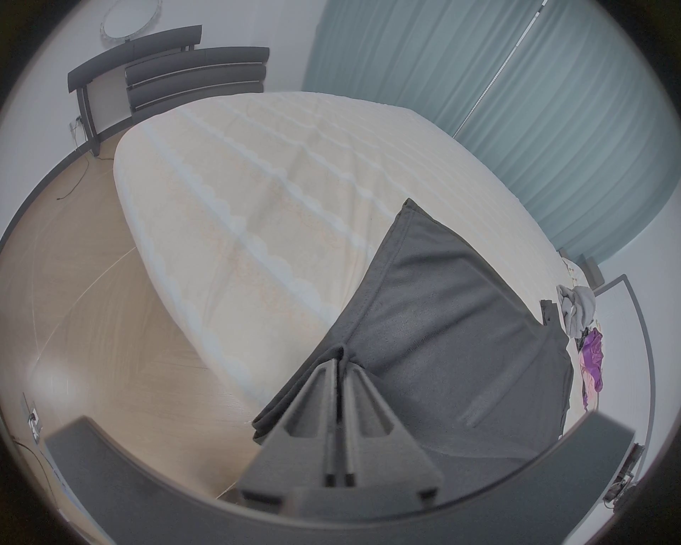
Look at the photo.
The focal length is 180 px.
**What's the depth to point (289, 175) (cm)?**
19.6cm.

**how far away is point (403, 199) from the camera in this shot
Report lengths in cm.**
25.0cm.

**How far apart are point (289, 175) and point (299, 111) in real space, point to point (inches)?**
10.3in.

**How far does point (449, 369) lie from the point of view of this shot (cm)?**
14.2cm.

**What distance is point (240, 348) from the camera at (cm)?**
11.2cm.

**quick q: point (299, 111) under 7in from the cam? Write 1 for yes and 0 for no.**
0

